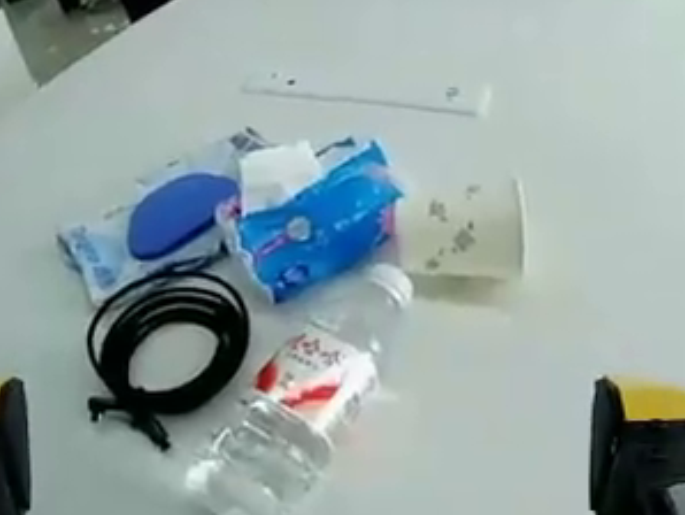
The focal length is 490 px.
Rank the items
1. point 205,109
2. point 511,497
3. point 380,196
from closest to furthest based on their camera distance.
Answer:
1. point 511,497
2. point 380,196
3. point 205,109

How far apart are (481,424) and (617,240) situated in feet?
0.611

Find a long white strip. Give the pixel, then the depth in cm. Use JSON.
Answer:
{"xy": [368, 93], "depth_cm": 54.0}

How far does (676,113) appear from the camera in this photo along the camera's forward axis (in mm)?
437

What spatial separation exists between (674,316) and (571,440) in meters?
0.123

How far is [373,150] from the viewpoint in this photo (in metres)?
0.372

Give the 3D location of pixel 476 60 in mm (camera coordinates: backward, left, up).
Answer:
(-562, -174, 240)

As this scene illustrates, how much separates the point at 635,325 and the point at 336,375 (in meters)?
0.209

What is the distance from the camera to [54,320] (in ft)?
1.200

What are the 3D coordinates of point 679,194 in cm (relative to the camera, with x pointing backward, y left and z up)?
(-36.3, -30.4, 4.1)

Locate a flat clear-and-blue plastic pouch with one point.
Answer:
[145,226]

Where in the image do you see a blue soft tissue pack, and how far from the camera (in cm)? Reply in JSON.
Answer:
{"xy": [316, 219], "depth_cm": 36.1}

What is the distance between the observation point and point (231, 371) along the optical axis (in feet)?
1.023

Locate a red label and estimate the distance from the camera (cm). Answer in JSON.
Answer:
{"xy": [297, 398], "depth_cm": 24.3}

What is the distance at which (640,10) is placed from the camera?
626 mm

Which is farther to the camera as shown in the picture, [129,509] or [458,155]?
[458,155]

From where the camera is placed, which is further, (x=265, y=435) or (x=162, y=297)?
(x=162, y=297)

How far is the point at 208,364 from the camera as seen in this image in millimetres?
326

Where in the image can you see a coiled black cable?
(168,332)

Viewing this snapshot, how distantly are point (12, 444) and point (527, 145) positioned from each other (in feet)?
1.497

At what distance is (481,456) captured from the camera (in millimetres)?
260

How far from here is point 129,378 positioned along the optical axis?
32.3 centimetres

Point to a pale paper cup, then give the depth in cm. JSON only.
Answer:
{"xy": [467, 231], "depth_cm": 30.6}
